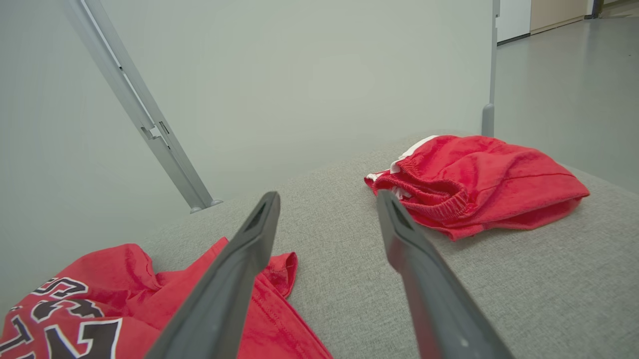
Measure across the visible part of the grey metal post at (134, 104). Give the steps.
Physical span: about 7.6 cm
Endpoints: (125, 110), (150, 94)
Span in the image = sqrt((150 - 125)^2 + (110 - 94)^2) = 30 px
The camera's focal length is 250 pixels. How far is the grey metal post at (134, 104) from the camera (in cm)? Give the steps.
Depth = focal length * physical span / span in the image = 250 * 7.6 / 30 = 63.3 cm
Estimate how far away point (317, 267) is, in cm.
24.5
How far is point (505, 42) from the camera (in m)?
3.168
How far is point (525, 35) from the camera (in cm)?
308.7
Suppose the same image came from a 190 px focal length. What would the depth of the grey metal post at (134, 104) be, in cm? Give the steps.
Depth = focal length * physical span / span in the image = 190 * 7.6 / 30 = 48.1 cm
